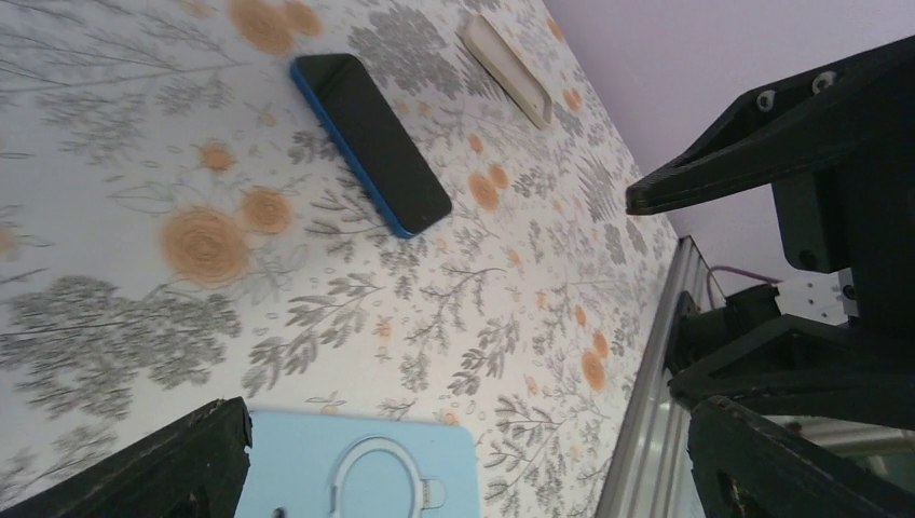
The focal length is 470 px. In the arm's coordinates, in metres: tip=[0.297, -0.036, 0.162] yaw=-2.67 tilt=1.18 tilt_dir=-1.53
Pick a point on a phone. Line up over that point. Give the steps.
Phone: at (331, 78)
Where the gripper would land: (203, 488)
Gap right in the picture ≈ 0.011 m
Gap up in the picture ≈ 0.264 m
Picture right, in the arm's axes = (cos(yaw), sin(yaw)) = (cos(-2.67), sin(-2.67)) = (-0.891, -0.454)
Picture up, in the arm's axes = (-sin(yaw), cos(yaw)) = (0.454, -0.891)
Move = gap right × picture right + gap up × picture up = 0.011 × (-0.891, -0.454) + 0.264 × (0.454, -0.891) = (0.110, -0.240) m
New position = tip + move = (0.297, -0.036) + (0.110, -0.240) = (0.407, -0.276) m
Length of the move = √(0.110² + (-0.240)²) = 0.264 m
Already lined up (within 0.02 m)? 0.264 ≥ 0.02, so no
